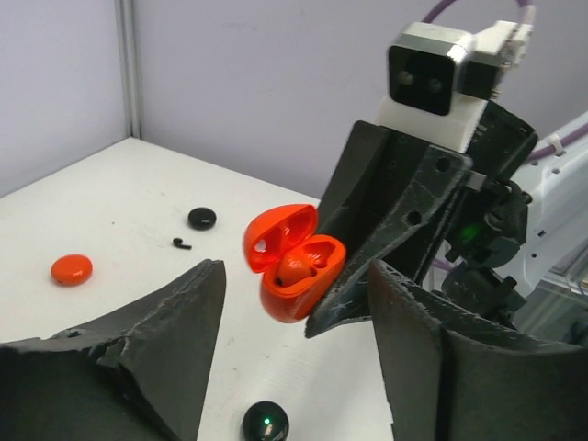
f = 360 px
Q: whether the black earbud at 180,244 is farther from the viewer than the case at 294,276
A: yep
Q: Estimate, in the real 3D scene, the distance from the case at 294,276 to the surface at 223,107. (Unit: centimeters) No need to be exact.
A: 70 centimeters
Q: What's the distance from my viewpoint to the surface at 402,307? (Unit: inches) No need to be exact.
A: 4 inches
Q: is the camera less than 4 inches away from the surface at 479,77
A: nope
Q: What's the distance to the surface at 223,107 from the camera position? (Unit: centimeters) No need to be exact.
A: 78 centimeters
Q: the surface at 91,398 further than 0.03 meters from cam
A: yep
